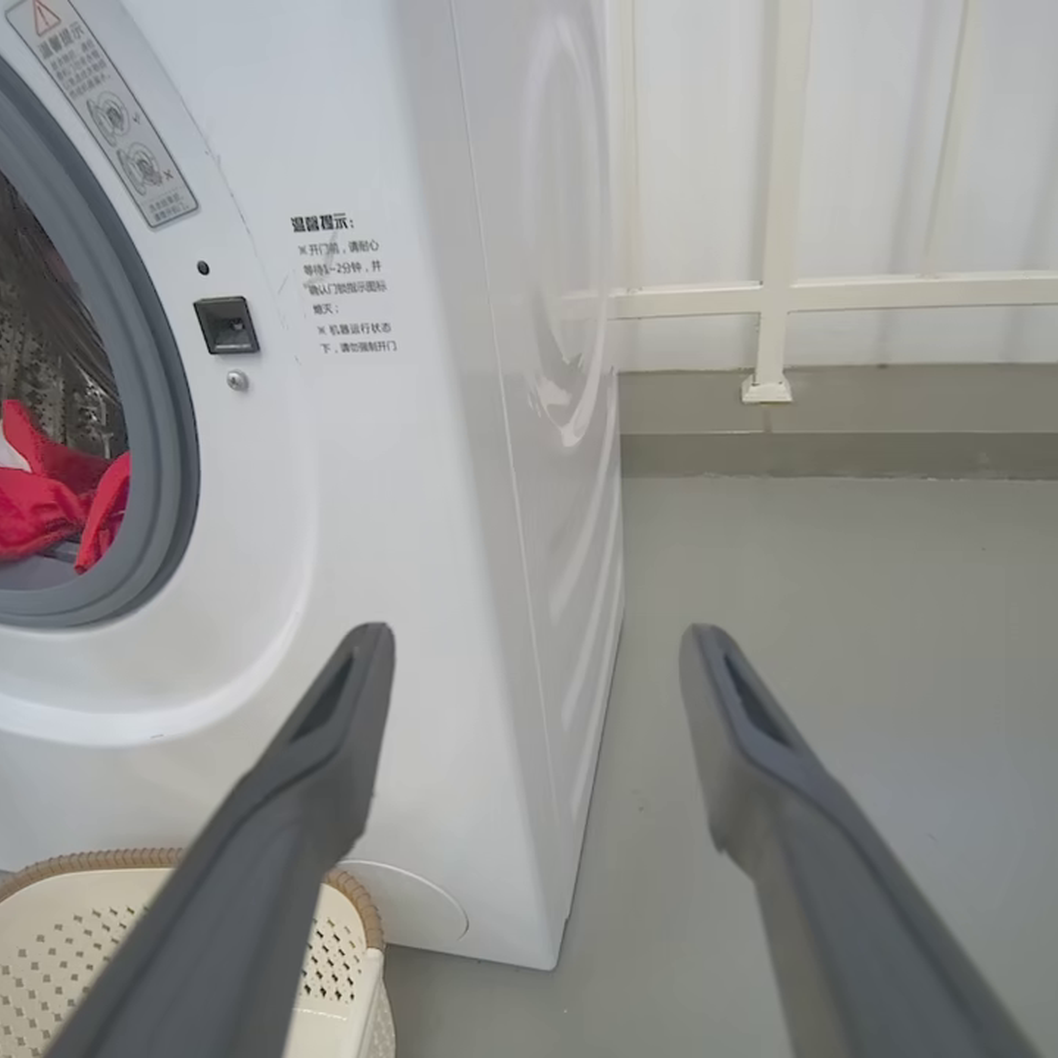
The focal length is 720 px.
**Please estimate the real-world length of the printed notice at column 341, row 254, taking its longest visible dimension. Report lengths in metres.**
around 0.043 m

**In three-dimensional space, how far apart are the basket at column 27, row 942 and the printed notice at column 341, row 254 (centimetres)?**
That's roughly 47.3 cm.

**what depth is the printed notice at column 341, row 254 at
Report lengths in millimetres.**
Roughly 221 mm.

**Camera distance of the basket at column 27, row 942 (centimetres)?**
Roughly 43.6 cm from the viewpoint.

